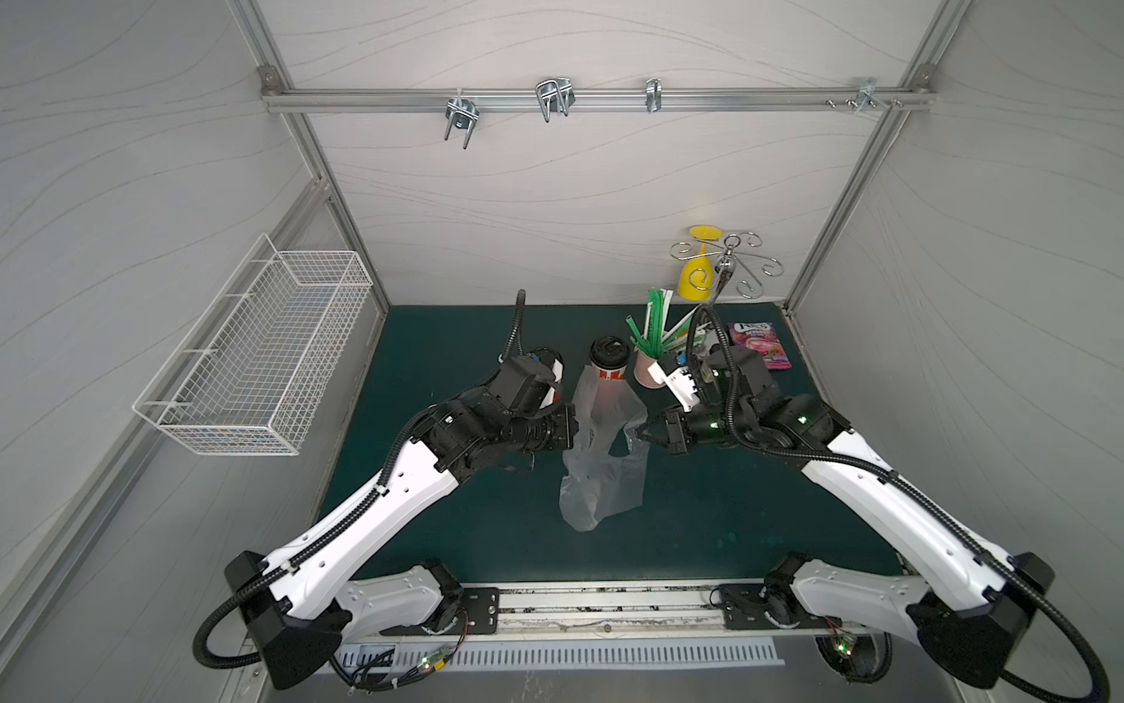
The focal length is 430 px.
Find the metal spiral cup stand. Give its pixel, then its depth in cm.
(729, 259), 92.5 cm
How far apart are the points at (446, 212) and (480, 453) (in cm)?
75.1
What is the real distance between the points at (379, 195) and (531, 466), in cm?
75.4
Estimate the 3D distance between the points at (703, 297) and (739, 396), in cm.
58.9
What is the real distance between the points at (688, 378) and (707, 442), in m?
0.097
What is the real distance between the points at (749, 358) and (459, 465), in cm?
37.1
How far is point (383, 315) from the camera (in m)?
1.253
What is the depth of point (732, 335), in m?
1.155
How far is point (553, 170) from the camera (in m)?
0.956
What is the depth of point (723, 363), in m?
0.551
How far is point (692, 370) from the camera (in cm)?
63.4
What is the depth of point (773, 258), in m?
0.940
